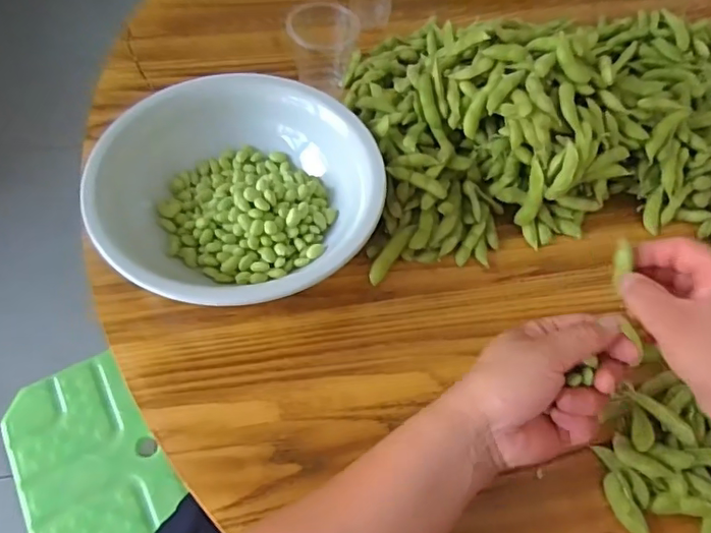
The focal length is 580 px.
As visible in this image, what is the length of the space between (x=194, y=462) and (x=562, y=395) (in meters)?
0.243

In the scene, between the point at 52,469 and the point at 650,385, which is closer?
the point at 650,385

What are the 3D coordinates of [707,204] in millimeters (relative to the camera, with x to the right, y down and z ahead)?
(313, -55, 514)

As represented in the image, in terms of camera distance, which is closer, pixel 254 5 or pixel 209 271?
pixel 209 271

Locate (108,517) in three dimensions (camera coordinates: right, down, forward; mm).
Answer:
(-261, 266, 611)

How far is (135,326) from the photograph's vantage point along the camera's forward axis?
45.0 centimetres

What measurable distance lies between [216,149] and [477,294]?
0.853 ft

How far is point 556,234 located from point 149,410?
360 mm

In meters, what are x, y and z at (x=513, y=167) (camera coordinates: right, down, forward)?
(0.137, -0.086, 0.499)

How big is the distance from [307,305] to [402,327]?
7.7 centimetres

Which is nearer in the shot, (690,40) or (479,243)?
(479,243)

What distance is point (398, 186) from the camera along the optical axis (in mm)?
475

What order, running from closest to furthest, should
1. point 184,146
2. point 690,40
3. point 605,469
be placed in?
point 605,469
point 184,146
point 690,40

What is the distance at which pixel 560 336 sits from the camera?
337 millimetres

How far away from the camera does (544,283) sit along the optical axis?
18.91 inches

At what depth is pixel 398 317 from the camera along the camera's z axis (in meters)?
0.460

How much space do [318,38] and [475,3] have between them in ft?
0.884

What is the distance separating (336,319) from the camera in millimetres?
455

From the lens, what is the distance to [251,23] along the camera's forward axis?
64.0 centimetres

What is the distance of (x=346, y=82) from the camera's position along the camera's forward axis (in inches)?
23.24

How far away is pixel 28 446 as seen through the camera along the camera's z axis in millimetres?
641

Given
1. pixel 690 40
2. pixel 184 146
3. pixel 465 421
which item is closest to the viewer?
pixel 465 421

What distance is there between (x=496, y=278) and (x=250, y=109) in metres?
0.261
